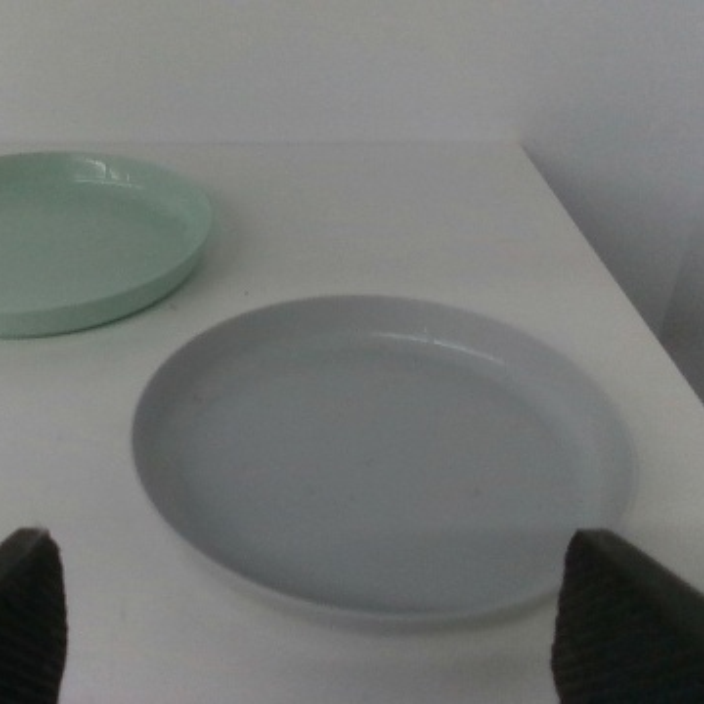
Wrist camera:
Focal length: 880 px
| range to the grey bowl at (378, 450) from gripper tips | 0.23 metres |
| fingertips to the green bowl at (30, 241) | 0.41 metres |
